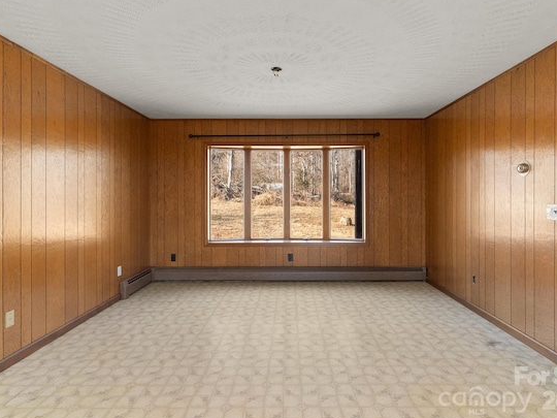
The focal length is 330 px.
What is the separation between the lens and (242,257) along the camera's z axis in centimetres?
520

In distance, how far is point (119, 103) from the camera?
4.24m

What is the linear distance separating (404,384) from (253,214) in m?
3.57

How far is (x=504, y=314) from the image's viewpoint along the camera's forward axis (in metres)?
3.08

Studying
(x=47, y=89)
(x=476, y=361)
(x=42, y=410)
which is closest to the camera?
(x=42, y=410)

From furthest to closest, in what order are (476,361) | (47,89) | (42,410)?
1. (47,89)
2. (476,361)
3. (42,410)

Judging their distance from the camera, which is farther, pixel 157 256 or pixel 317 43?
pixel 157 256

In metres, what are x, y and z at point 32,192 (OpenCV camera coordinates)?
(-2.04, -0.14, 2.82)

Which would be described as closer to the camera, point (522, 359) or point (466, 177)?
point (522, 359)

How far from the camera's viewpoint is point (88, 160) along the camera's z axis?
142 inches

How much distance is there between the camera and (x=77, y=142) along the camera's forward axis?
3.43 meters

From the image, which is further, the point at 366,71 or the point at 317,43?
the point at 366,71

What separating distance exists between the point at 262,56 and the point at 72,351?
115 inches

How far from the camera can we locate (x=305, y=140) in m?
5.09

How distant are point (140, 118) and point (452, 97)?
4219 mm

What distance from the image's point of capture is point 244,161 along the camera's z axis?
5.30m

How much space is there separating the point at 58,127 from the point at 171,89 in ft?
3.87

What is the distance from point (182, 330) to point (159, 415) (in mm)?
1271

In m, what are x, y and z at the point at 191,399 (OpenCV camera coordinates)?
(-0.54, 1.19, 2.09)

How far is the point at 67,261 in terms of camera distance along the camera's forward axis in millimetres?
3270

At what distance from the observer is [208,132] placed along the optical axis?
518 cm

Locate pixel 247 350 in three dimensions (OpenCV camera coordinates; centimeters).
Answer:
(-26, 117, 277)

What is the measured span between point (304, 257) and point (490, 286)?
255 cm
